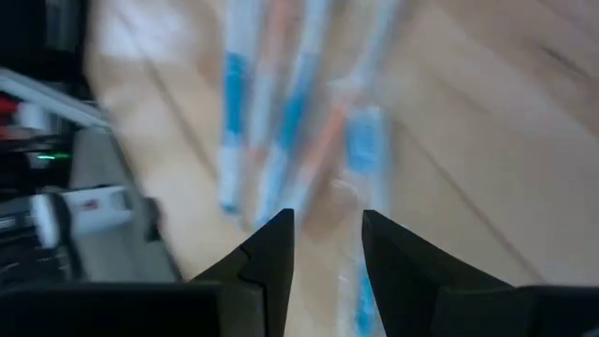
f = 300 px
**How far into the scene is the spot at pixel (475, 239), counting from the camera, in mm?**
~124 mm.

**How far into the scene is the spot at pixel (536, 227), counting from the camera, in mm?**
~110 mm.

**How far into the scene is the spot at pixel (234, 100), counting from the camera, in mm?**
~198 mm.

